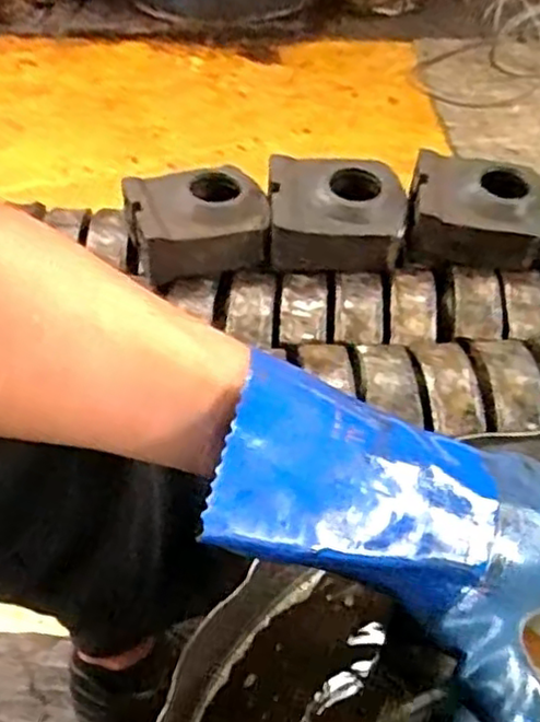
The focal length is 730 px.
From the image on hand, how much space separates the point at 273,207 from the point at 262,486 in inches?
33.01

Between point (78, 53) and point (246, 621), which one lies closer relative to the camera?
point (246, 621)

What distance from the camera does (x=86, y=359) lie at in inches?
12.24

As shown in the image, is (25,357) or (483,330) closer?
(25,357)

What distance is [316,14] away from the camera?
238.5 cm

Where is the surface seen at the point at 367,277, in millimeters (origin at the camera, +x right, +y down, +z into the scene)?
(137, -106, 1067)

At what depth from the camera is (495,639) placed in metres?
0.293

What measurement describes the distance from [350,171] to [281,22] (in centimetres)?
131.9

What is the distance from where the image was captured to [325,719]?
438mm

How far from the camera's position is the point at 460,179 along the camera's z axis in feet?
3.686

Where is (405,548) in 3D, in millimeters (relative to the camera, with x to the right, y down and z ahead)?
(55, 76, 285)

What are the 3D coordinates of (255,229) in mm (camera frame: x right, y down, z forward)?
(-21, -172, 1074)

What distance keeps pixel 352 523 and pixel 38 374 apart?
14.7 cm

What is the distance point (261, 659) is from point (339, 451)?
0.252 metres

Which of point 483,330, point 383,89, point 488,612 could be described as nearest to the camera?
point 488,612

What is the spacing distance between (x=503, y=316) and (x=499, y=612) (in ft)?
2.515

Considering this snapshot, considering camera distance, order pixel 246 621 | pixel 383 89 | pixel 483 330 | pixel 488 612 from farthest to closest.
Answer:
pixel 383 89
pixel 483 330
pixel 246 621
pixel 488 612

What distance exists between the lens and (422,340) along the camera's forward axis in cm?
101.0

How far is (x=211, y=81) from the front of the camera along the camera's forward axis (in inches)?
79.78

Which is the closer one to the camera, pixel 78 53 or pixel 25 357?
pixel 25 357

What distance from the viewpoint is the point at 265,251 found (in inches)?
42.50

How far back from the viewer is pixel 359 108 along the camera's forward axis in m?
1.910

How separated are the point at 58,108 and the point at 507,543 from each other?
1942 millimetres
